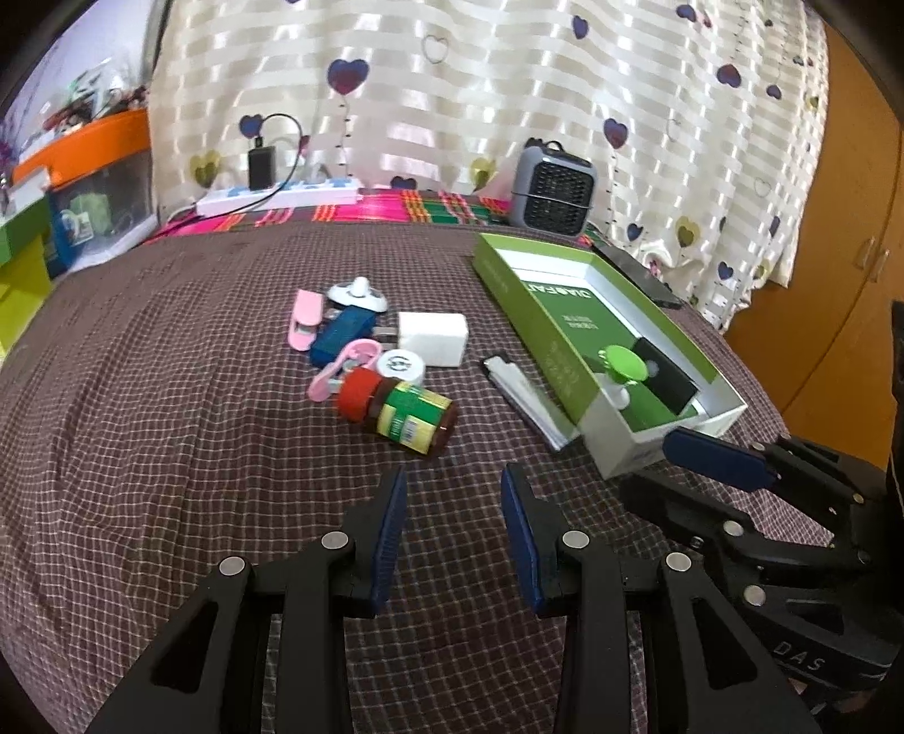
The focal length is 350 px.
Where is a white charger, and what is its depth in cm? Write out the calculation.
Pixel: (433, 339)
Opposite edges: (397, 338), (466, 341)
Size in the image = sqrt((466 - 397)^2 + (341 - 338)^2) = 69 px
Physical size ≈ 4.0 cm
Distance = focal length * physical size / size in the image = 350 * 4.0 / 69 = 20.3 cm
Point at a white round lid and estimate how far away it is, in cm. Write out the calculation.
Pixel: (401, 366)
Opposite edges: (377, 358), (425, 371)
Size in the image = sqrt((425 - 377)^2 + (371 - 358)^2) = 50 px
Physical size ≈ 2.7 cm
Distance = focal length * physical size / size in the image = 350 * 2.7 / 50 = 18.9 cm
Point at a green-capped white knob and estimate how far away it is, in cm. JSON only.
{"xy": [622, 367], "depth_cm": 19.8}
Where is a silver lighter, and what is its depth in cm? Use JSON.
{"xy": [529, 396], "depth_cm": 20.0}
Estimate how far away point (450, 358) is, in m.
0.21
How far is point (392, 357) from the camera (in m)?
0.19
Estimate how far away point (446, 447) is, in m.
0.17
